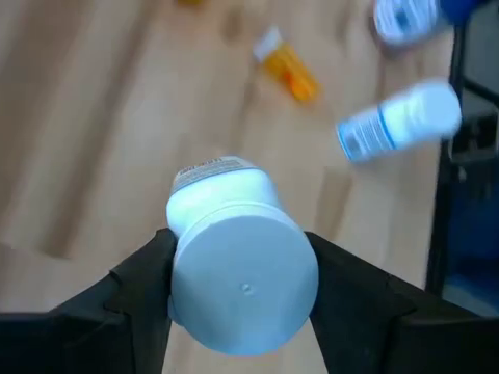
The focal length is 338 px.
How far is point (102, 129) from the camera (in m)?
0.254
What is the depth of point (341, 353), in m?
0.078
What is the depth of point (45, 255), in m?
0.233
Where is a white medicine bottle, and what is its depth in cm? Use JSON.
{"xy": [221, 186], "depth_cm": 10.8}
